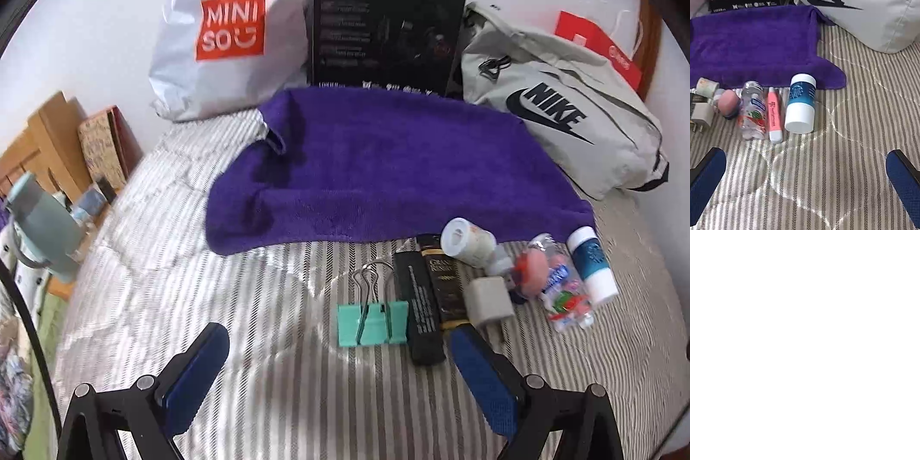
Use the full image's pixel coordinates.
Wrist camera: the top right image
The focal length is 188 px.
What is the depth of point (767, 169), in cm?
21.2
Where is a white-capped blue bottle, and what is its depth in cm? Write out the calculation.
Location: (800, 103)
Opposite edges: (798, 134), (802, 74)
Apparent span = sqrt((802 - 798)**2 + (134 - 74)**2) = 60 px
True span ~ 8.0 cm
Depth = focal length * true span / apparent span = 188 * 8.0 / 60 = 25.1 cm
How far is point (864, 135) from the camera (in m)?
0.23
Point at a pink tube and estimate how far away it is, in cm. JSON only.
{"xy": [774, 115], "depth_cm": 24.6}
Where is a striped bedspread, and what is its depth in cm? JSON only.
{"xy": [864, 132], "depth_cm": 23.7}
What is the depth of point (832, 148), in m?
0.23
